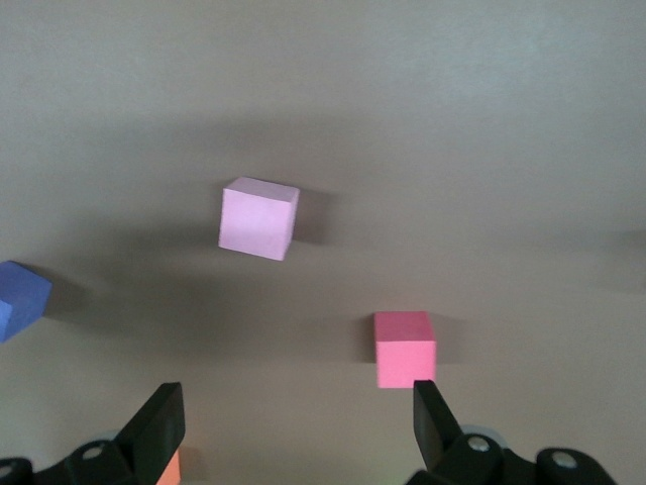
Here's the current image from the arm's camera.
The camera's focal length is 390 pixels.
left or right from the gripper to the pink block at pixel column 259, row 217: left
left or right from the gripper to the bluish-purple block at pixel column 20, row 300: left
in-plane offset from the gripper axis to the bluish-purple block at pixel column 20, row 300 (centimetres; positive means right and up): [-33, -3]
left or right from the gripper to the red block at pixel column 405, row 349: right
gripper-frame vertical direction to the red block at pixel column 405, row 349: down
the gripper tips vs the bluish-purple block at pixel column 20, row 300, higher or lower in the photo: lower
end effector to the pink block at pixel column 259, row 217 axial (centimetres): 21
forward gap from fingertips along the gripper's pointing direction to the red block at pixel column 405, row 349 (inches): 9
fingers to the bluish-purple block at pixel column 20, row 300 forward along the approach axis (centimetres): 27
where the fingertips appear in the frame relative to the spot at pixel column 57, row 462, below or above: above
